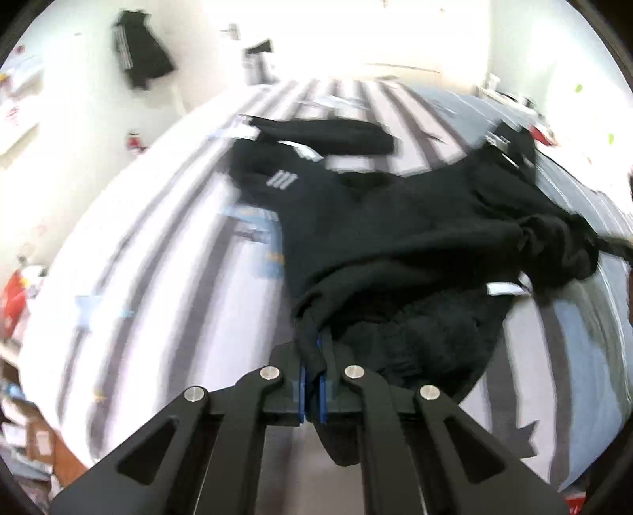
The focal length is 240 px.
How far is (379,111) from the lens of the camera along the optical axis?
54.4 centimetres

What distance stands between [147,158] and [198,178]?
0.32 meters

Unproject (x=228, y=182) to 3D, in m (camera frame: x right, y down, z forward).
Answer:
(-0.136, -0.121, 0.363)

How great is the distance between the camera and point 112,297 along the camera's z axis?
9.31 inches

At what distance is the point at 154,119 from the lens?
1.77 metres

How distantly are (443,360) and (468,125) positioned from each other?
68.4cm

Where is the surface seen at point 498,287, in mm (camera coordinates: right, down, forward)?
(164, 26, 170)

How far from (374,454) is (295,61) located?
185.7cm

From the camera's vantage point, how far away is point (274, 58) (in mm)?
1268

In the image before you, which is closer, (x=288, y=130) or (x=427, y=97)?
(x=288, y=130)

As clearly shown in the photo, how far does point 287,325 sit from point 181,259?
15.9 centimetres

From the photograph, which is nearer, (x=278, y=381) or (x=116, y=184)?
(x=278, y=381)

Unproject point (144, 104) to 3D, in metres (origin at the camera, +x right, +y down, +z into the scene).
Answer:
(-1.591, -1.447, 1.559)

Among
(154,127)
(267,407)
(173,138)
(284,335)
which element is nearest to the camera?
(267,407)

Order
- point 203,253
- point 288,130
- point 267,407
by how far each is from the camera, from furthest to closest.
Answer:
point 288,130
point 203,253
point 267,407

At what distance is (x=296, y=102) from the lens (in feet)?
2.16

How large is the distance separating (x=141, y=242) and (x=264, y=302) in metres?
0.23

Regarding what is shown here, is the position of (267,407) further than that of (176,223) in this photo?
No

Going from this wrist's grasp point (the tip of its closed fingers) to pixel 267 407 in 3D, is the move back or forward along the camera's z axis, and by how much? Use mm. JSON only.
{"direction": "back", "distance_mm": 69}

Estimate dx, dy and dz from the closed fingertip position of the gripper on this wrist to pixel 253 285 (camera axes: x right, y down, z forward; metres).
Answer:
(-0.058, -0.009, 0.102)

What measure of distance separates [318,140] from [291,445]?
1.285 feet

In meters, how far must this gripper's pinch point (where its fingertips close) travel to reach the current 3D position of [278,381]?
0.06

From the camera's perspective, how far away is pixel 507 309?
0.565 feet

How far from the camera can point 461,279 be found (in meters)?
0.15

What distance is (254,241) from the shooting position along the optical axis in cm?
27.0

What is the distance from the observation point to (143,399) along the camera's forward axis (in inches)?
6.26

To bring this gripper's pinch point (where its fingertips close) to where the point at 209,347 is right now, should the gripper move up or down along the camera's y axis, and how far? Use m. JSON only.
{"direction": "down", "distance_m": 0.044}
